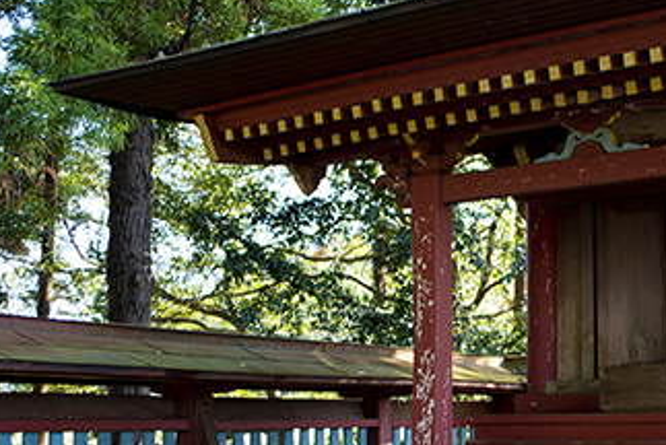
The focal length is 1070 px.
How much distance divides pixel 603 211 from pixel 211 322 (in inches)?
511

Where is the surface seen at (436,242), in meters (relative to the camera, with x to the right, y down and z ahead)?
(0.60, 0.11, 6.17)

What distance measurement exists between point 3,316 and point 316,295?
861 centimetres

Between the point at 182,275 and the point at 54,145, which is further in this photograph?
the point at 182,275

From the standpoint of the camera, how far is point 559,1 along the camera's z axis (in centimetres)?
496

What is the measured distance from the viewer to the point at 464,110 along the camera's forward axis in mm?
5907

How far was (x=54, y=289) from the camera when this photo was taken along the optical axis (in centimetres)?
1781

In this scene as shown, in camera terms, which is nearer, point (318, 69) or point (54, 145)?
point (318, 69)

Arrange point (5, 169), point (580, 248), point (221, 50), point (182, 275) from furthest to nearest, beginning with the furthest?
point (182, 275) > point (5, 169) > point (580, 248) > point (221, 50)

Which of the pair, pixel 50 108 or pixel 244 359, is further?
pixel 50 108

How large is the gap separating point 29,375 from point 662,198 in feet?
13.2

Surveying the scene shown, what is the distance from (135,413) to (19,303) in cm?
1062

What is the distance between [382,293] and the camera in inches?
608

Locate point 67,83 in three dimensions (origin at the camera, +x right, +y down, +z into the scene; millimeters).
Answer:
(-1502, -789, 6204)

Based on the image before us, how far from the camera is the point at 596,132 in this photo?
5917 mm

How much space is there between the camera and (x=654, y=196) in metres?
6.83

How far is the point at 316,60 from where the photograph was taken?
19.1 ft

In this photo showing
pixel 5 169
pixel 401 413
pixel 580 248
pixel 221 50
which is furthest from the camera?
pixel 5 169

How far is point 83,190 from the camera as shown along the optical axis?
14477 mm

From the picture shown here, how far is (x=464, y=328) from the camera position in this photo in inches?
605

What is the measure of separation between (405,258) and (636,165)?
9.45m

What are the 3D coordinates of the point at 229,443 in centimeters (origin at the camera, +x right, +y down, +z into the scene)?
(-72, 156, 757)

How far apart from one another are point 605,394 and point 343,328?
28.7ft
